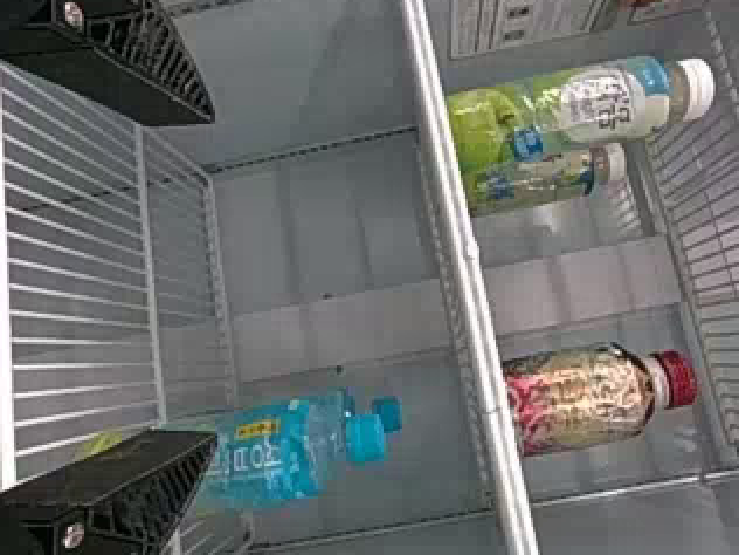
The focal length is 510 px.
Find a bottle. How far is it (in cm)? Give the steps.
Position in the image: (588, 392)
Edges: (594, 344), (611, 441)
Size in the image = sqrt((611 - 594)^2 + (441 - 344)^2) = 98 px
Physical size: about 6.2 cm
Distance from the camera = focal length * physical size / size in the image = 510 * 6.2 / 98 = 32.3 cm
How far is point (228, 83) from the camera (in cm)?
48.0
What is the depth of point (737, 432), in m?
0.56
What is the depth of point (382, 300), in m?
0.63
